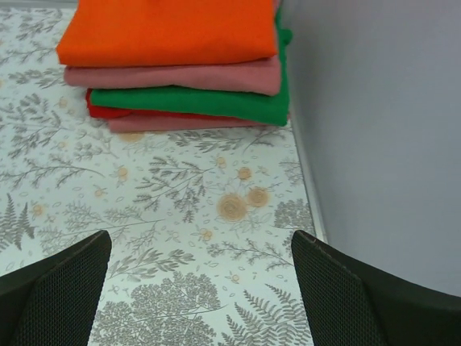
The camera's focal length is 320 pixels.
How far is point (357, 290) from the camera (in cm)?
8.6
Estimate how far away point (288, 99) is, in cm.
40.8
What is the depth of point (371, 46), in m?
0.356
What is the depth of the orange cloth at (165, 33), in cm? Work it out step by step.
Physical size ≈ 24.3 cm
Endpoints: (64, 33), (272, 33)
Apparent size = 272 − 64 = 208 px
Depth = focal length × physical size / apparent size = 320 × 24.3 / 208 = 37.4 cm
